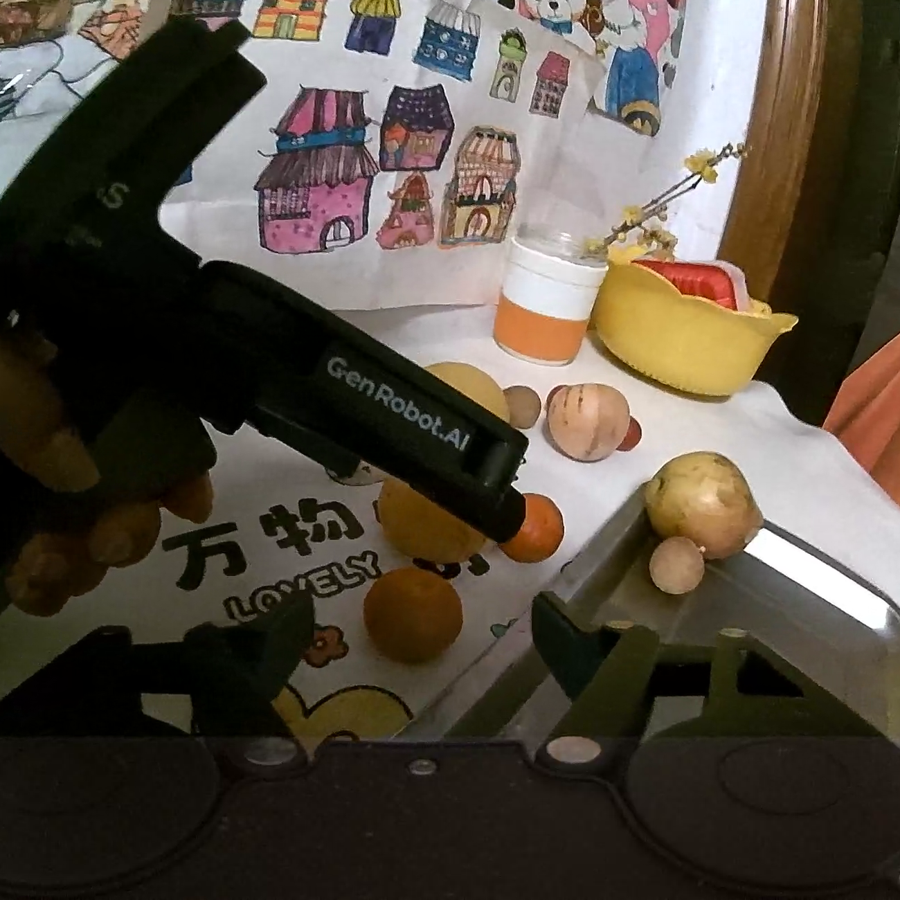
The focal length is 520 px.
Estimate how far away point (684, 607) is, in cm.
21.3
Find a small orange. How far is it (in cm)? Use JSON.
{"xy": [410, 610], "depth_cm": 16.7}
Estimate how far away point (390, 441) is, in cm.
11.1
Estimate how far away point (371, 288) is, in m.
0.345
